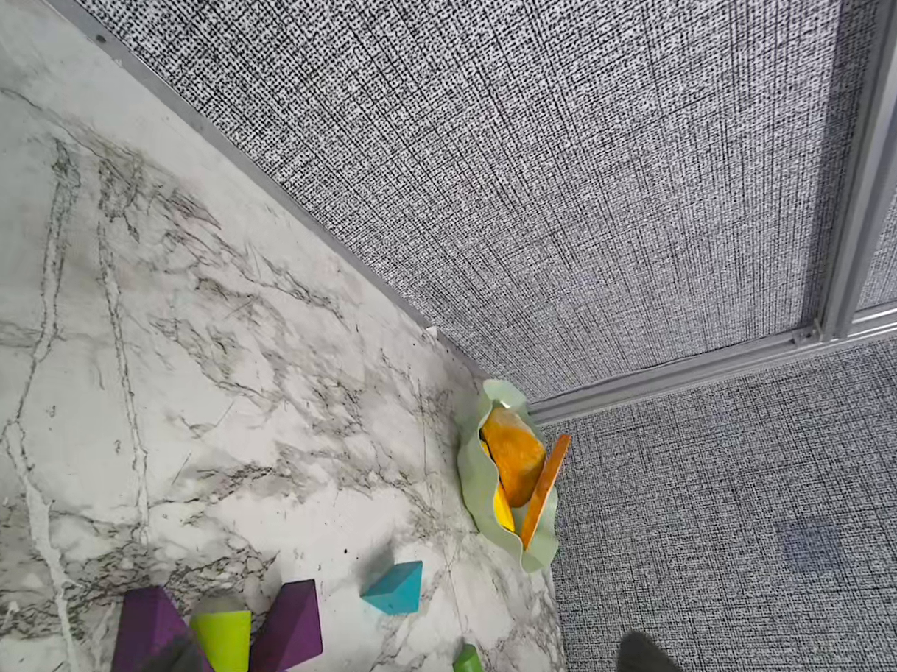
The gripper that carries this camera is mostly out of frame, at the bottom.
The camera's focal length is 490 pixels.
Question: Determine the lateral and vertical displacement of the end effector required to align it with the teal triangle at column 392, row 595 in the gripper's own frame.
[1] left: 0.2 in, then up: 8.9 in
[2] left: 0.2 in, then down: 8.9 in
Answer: 2

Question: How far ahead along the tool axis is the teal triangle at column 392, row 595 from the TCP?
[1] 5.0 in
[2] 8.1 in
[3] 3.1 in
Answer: 2

